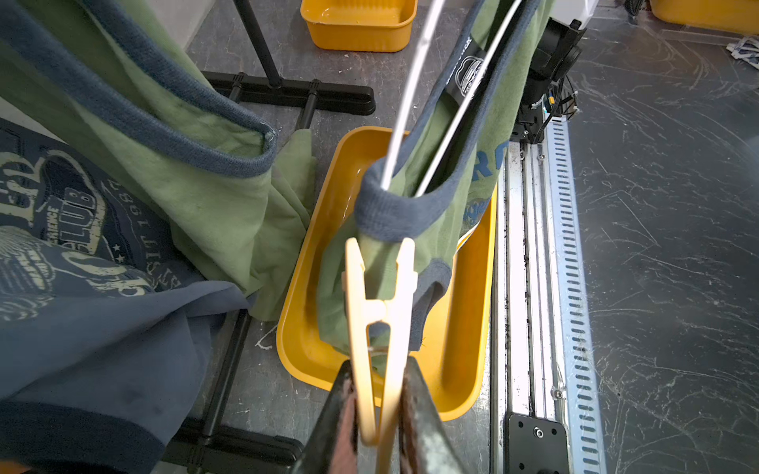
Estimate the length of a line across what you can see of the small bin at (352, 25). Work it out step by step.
Physical span ≈ 21.7 cm
Edges: (308, 26), (411, 26)
Apparent span = 411 - 308 = 103 px
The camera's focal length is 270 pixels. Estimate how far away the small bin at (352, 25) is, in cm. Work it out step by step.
Distance from the camera = focal length × physical span / apparent span = 270 × 21.7 / 103 = 56.9 cm
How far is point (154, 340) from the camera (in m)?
0.175
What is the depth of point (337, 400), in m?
0.070
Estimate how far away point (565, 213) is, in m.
0.440
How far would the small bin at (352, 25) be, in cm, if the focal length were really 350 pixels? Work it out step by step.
Distance from the camera = focal length × physical span / apparent span = 350 × 21.7 / 103 = 73.7 cm
